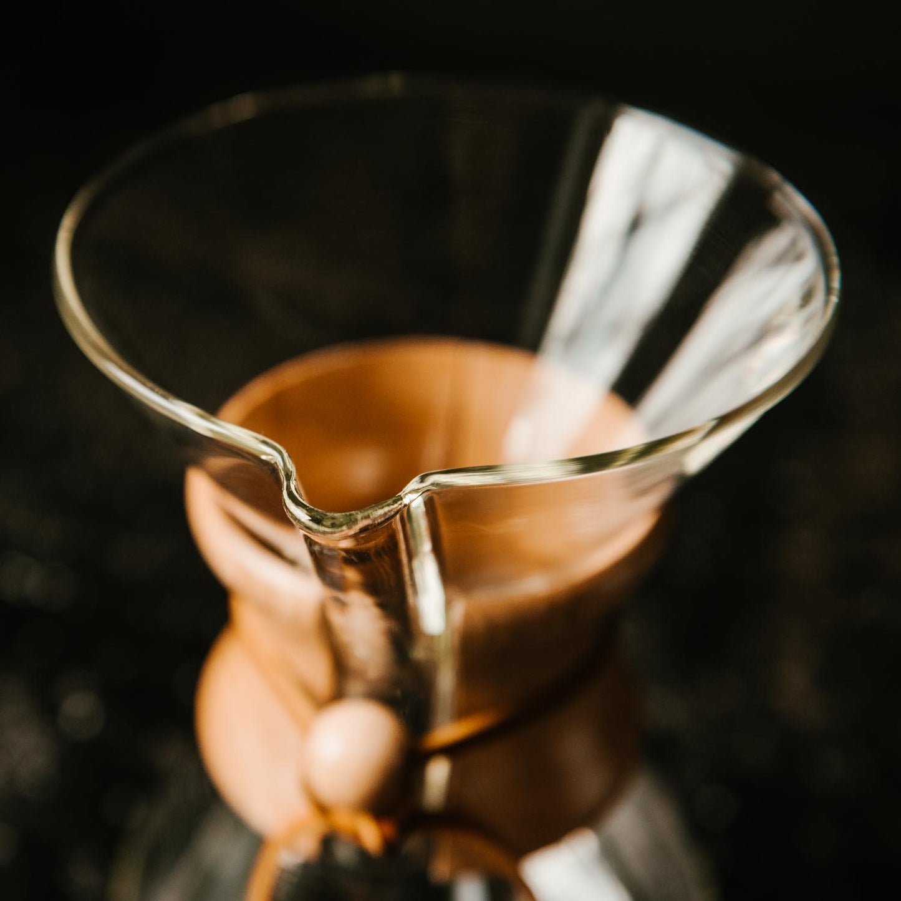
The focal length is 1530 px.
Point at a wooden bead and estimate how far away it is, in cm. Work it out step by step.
Location: (356, 756)
Edge pixels: (355, 809), (356, 698)
Size in pixels = sqrt((356 - 355)**2 + (809 - 698)**2) = 111 px
Actual size ~ 1.8 cm
Depth = focal length * actual size / size in pixels = 1530 * 1.8 / 111 = 24.8 cm
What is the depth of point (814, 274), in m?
0.250
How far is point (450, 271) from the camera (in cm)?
31.6
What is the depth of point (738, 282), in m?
0.267
